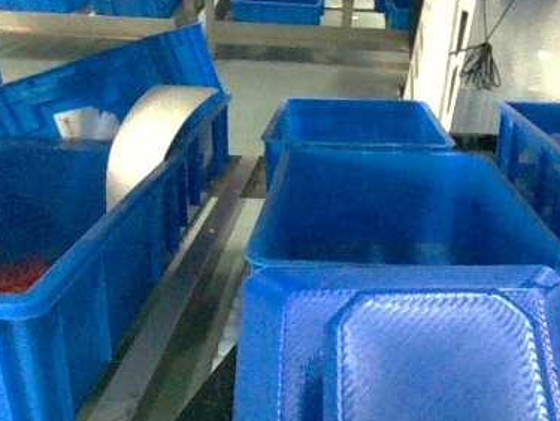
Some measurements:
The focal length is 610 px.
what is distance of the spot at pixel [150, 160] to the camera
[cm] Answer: 89.9 centimetres.
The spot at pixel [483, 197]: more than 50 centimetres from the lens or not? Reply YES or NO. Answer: YES.
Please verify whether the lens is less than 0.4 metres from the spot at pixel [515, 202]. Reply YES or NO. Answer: NO.
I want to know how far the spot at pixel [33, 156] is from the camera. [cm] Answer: 96.4 centimetres.
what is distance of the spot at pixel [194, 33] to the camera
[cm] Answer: 124.0 centimetres.
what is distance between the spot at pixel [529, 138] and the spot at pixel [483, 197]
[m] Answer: 0.274 metres.
